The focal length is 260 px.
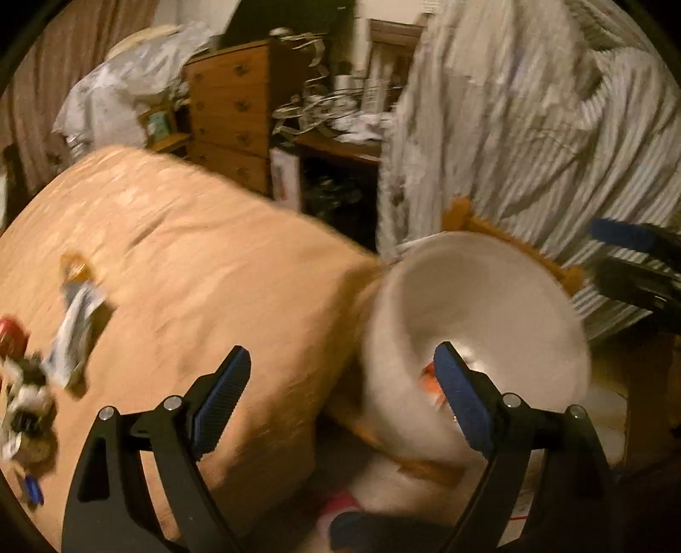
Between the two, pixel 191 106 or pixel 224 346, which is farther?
pixel 191 106

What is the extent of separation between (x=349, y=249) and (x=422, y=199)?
17.26 inches

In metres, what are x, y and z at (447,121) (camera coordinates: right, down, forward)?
(0.262, -0.407, 0.531)

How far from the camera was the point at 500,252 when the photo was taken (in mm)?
289

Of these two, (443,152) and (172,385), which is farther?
(443,152)

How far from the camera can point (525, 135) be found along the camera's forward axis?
0.45m

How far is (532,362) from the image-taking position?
26.6cm

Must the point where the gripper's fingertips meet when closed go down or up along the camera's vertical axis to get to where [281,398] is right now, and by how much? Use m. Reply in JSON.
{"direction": "down", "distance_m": 0.061}

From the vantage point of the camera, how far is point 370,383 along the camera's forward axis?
21.1cm

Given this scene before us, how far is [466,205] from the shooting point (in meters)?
0.35

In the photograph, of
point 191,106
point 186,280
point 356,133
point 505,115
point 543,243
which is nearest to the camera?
point 186,280

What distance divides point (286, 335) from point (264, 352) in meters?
0.03

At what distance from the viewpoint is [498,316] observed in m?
0.32

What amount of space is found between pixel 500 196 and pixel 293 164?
781mm

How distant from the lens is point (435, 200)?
2.061 ft

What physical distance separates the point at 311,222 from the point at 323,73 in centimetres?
99.1

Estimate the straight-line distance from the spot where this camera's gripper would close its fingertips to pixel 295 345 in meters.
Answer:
0.10

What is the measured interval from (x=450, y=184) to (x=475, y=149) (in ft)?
0.39

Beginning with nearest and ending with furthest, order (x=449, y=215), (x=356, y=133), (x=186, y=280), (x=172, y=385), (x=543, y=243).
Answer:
(x=172, y=385) → (x=186, y=280) → (x=449, y=215) → (x=543, y=243) → (x=356, y=133)

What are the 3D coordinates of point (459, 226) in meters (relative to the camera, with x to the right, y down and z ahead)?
(0.177, -0.084, 0.365)

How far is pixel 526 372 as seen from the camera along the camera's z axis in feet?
0.90

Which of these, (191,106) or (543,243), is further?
(191,106)

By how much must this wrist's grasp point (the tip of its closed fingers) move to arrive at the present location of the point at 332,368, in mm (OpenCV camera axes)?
(-10, 48, 109)

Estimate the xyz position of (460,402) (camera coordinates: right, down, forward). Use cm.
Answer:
(4.6, 4.7, 8.7)

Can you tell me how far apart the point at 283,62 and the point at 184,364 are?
44.31 inches

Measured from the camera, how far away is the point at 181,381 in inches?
6.78

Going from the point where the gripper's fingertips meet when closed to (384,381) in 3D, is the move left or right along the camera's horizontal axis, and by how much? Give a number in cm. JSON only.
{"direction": "right", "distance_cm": 3.2}
